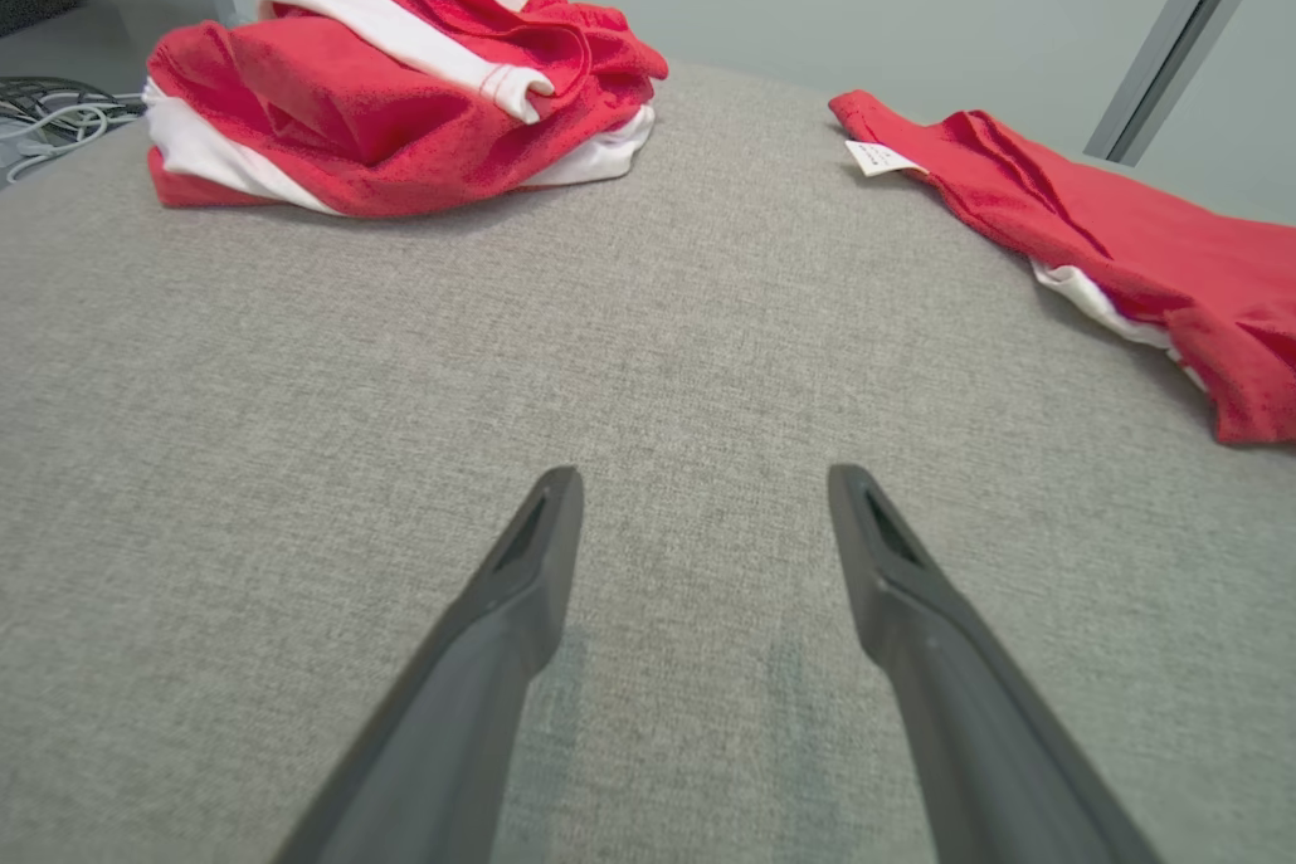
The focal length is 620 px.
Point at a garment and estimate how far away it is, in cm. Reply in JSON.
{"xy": [422, 88], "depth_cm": 17.7}
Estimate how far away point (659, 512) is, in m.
0.150
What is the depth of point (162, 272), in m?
0.178
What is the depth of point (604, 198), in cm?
23.0
